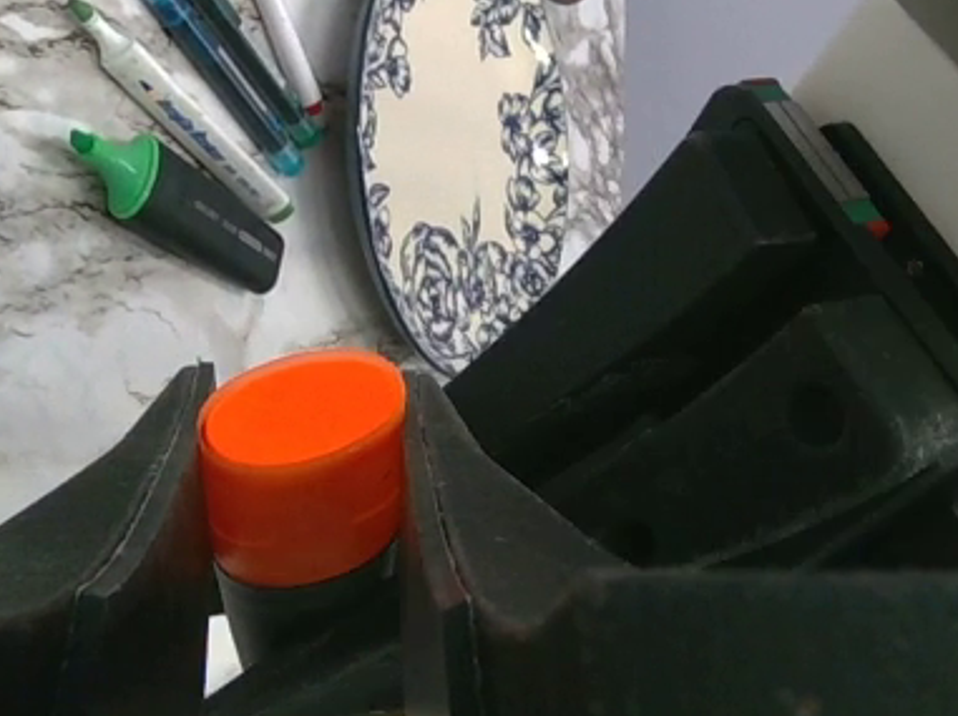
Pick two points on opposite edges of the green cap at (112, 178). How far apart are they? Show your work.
True size ≈ 2.1 cm
Edge pixels: (110, 211), (115, 141)
Size in pixels = √((115 − 110)² + (211 − 141)²) = 70 px
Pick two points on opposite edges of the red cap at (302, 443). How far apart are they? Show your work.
True size ≈ 2.9 cm
Edge pixels: (302, 355), (302, 584)
Size in pixels = 584 − 355 = 229 px
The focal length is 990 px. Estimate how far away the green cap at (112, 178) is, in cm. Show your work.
Depth = focal length × true size ÷ size in pixels = 990 × 2.1 ÷ 70 = 29.7 cm
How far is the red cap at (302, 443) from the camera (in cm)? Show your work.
Depth = focal length × true size ÷ size in pixels = 990 × 2.9 ÷ 229 = 12.5 cm
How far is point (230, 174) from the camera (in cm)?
32.7
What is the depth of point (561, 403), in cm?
14.7
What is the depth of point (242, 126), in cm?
34.4
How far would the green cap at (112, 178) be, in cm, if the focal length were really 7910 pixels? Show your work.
Depth = focal length × true size ÷ size in pixels = 7910 × 2.1 ÷ 70 = 237.3 cm
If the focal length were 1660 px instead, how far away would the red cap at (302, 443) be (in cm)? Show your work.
Depth = focal length × true size ÷ size in pixels = 1660 × 2.9 ÷ 229 = 21.0 cm
